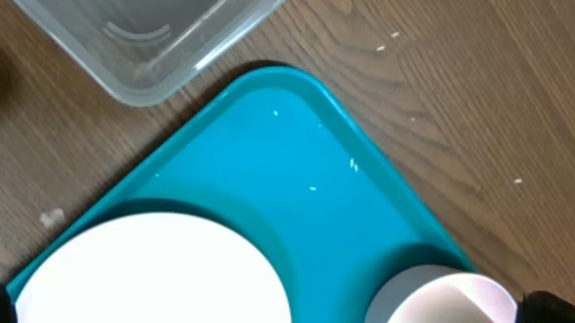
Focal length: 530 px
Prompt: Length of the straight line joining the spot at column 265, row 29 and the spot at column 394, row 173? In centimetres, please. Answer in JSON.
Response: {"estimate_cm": 13.8}

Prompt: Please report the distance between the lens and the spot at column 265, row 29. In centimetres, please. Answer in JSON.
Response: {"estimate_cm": 35.2}

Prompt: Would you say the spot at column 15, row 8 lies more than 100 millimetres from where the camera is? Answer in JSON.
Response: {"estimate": true}

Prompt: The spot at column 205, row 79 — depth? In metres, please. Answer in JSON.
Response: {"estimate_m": 0.347}

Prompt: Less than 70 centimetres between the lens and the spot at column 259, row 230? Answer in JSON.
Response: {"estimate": true}

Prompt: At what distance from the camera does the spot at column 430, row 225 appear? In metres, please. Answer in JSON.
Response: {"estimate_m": 0.403}

